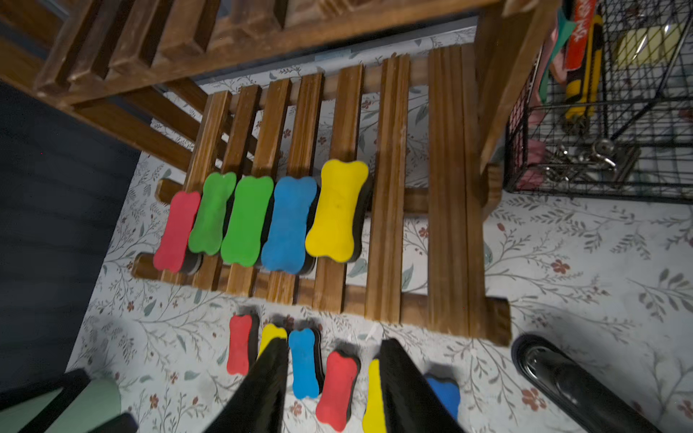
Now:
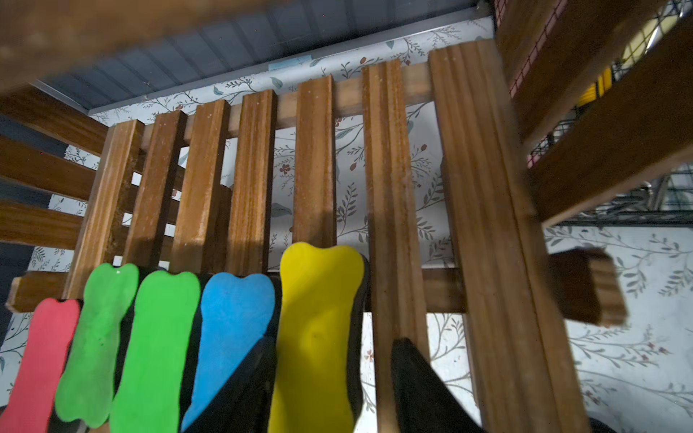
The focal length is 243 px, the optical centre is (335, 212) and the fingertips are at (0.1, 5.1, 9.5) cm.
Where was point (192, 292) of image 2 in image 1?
[269, 185]
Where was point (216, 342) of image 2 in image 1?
[281, 211]
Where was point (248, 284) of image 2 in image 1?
[301, 182]
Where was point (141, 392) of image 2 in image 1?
[238, 236]
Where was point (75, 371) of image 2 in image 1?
[199, 227]
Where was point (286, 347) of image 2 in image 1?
[320, 212]
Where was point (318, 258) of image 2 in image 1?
[343, 167]
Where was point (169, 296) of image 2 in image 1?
[256, 187]
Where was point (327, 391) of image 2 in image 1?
[340, 232]
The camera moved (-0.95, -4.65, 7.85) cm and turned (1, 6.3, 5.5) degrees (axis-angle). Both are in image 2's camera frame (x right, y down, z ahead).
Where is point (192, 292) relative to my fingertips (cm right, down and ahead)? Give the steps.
Same point in image 1: (269, 185)
Lens distortion: small, but non-square pixels can throw off triangulation
Depth ~ 11.9 cm
Right of the camera ~ -7.0 cm
Down from the camera ~ 3.6 cm
Offset = (right, down, depth) - fingertips = (-7.0, 3.6, 11.9) - (0.1, 5.1, 9.5) = (-7.1, -1.5, 2.4) cm
Between the fingers? no
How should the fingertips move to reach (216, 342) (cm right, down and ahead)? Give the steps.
Same point in image 1: (281, 211)
Lens distortion: small
With the camera's turn undone = (281, 211) rotated by (-1, -6.3, -5.5) degrees = (253, 222)
Shift in y = 222 - 342 = -120 px
Pixels from centre = 222 - 212 = 10 px
Depth = (focal length * move down - pixels from centre * move ahead) / shift = (243 * (-4.65) - 10 * 7.85) / (-120) = (-1129.95 - 78.5) / (-120) = -1208.45 / (-120) = 10.1 cm
Right of the camera ~ -4.9 cm
Down from the camera ~ 5.1 cm
Offset = (right, down, depth) - fingertips = (-4.9, 5.1, 10.1) - (0.1, 5.1, 9.5) = (-5.0, 0.0, 0.6) cm
Between the fingers? no
